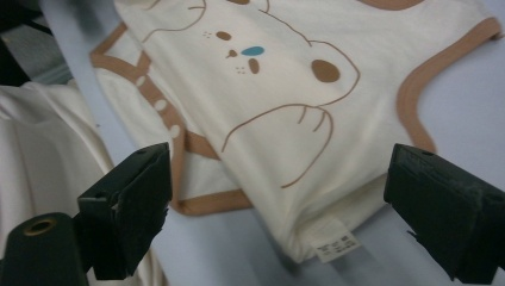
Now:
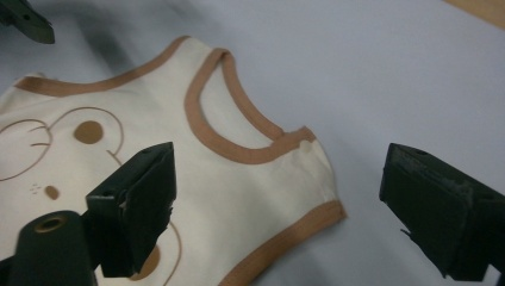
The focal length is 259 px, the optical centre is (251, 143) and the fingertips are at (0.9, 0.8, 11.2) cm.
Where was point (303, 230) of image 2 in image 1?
[465, 45]
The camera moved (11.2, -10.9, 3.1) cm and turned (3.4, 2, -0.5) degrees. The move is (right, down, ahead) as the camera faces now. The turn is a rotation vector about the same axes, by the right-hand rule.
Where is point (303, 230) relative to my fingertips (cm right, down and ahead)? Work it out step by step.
In image 1: (465, 45)
Lens distortion: small
With the camera's turn undone = (465, 45) rotated by (-3.4, -2, 0.5) degrees = (447, 66)
Disparity in y = 66 − 230 = -164 px
Pixels from centre = 66 − 143 = -77 px
Depth = (focal length × move down − pixels from centre × move ahead) / disparity = (259 × (-10.9) − (-77) × 3.1) / (-164) = (-2823.1 − (-238.7)) / (-164) = -2584.4 / (-164) = 15.8 cm
Right of the camera = (x − centre x) × depth / focal length = (303 − 251) × 15.8 / 259 = 3.2 cm
Down from the camera = (y − centre y) × depth / focal length = (230 − 143) × 15.8 / 259 = 5.3 cm
Offset = (right, down, depth) − fingertips = (3.2, 5.3, 15.8) − (0.9, 0.8, 11.2) = (2.3, 4.5, 4.6) cm
Would the fingertips close on that exact spot? no
